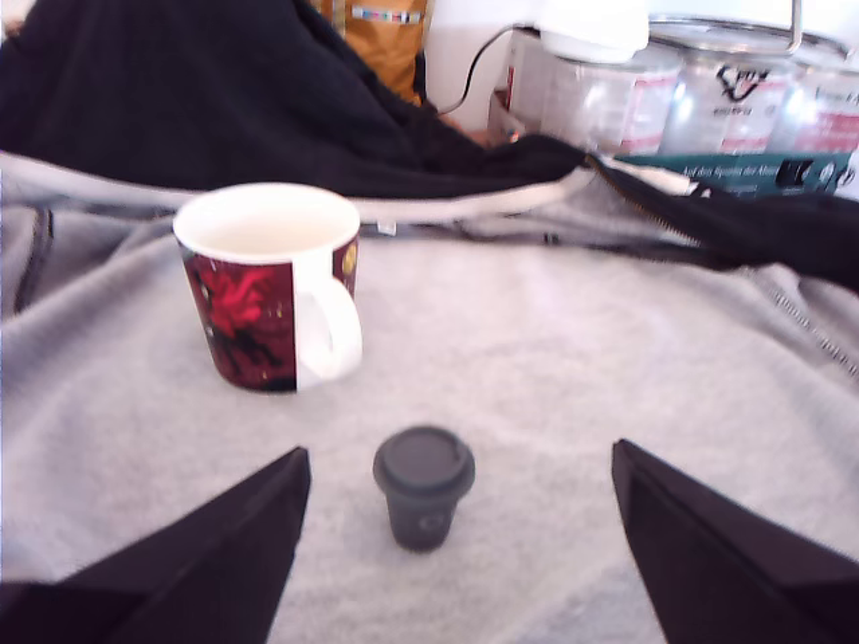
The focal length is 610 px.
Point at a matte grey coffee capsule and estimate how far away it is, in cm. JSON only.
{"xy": [423, 485], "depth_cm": 21.3}
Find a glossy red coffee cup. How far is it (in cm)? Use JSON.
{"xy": [271, 286], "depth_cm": 24.5}
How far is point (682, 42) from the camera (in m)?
0.487
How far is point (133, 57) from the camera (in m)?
0.375
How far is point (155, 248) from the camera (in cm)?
37.0
